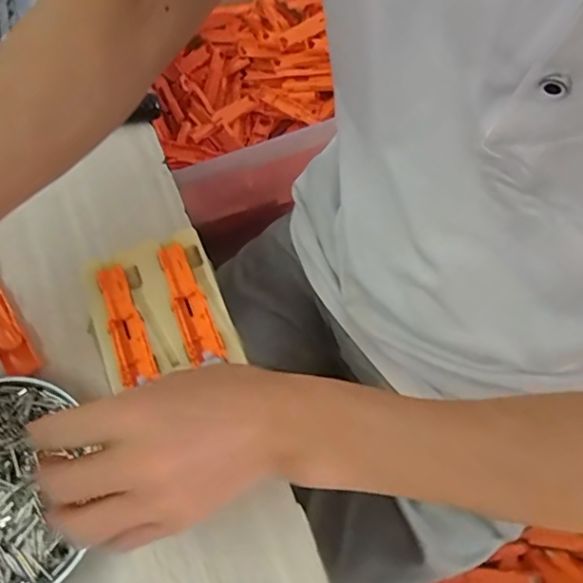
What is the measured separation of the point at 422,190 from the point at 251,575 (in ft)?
0.855

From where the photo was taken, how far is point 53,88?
10.98 inches

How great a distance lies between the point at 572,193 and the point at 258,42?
0.632m

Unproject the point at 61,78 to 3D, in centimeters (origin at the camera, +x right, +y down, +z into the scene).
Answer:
(-12.4, -11.5, 27.9)

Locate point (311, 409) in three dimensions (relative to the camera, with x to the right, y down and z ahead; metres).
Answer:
(0.009, 0.059, 0.275)

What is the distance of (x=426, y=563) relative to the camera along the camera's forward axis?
444 mm

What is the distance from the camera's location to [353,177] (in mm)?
401

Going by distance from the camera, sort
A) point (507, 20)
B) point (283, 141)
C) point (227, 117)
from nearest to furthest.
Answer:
1. point (507, 20)
2. point (283, 141)
3. point (227, 117)

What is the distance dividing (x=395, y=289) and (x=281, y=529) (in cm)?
18.6

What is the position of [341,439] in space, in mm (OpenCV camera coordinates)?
(23, 73, 272)

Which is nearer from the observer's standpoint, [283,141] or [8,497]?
[8,497]

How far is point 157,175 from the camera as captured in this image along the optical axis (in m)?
0.446

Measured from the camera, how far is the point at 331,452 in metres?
0.272

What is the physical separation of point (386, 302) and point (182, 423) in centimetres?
21.8

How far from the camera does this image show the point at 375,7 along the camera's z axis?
29.6 cm

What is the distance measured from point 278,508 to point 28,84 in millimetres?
285

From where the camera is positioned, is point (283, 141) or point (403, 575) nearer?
point (403, 575)

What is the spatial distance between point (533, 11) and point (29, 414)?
1.134 ft

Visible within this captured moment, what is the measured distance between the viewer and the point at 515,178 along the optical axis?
0.294m

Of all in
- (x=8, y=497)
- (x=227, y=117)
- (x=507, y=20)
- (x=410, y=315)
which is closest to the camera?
(x=507, y=20)

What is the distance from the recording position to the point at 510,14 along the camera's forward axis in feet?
0.761

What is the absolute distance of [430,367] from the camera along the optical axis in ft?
1.396

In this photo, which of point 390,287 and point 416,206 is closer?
point 416,206
